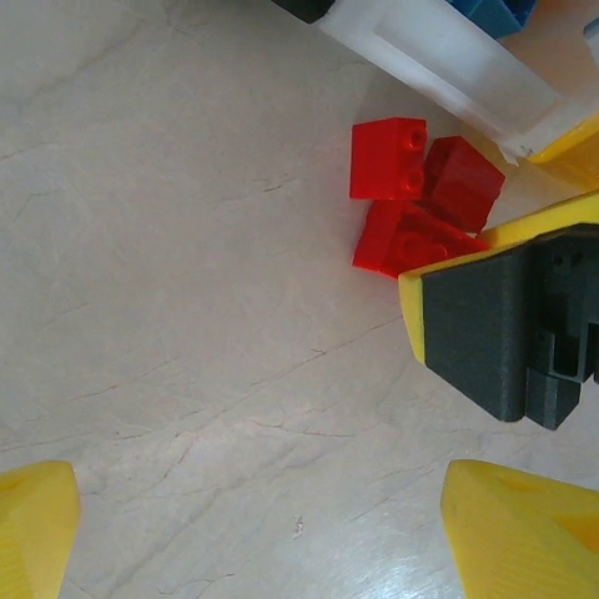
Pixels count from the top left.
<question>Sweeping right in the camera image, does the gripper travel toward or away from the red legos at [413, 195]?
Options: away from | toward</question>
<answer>toward</answer>
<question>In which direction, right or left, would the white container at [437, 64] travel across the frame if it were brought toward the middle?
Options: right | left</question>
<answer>left</answer>
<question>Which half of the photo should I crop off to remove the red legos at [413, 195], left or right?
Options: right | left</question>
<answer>right</answer>
